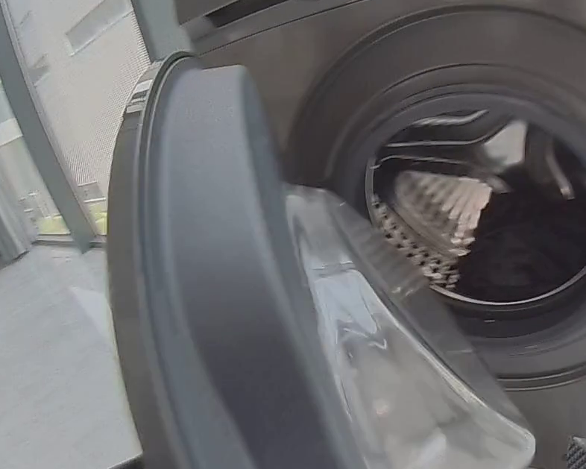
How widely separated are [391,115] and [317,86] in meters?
0.08

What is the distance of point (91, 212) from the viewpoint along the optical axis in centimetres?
229.7

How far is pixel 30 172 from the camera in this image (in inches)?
100.34

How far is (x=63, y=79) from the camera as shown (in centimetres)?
181.0

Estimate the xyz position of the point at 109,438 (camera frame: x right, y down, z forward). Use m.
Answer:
(-0.503, 0.523, 0.927)

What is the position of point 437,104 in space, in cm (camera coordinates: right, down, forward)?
(12.3, -11.7, 31.6)

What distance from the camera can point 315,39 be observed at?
342 millimetres

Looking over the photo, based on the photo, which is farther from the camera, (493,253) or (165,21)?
(165,21)

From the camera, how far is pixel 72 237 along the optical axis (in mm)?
2354

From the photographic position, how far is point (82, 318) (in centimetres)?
161.0

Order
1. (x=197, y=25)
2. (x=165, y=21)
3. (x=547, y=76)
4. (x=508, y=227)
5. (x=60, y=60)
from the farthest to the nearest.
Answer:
(x=60, y=60)
(x=165, y=21)
(x=508, y=227)
(x=197, y=25)
(x=547, y=76)

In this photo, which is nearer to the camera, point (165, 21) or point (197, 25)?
point (197, 25)

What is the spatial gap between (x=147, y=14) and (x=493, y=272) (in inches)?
48.36

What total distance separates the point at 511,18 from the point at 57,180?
2.52 metres

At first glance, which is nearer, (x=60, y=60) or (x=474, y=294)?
(x=474, y=294)

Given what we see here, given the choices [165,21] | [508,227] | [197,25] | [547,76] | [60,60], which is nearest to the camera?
[547,76]

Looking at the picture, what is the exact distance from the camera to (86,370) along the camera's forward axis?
1248 millimetres

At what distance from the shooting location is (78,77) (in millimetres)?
1721

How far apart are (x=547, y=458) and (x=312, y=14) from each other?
0.69 metres

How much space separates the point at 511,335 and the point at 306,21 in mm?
414

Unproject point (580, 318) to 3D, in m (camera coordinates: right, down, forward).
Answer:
(0.306, 0.091, 0.339)

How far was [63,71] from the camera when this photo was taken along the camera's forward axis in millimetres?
1782

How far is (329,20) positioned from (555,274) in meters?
0.40
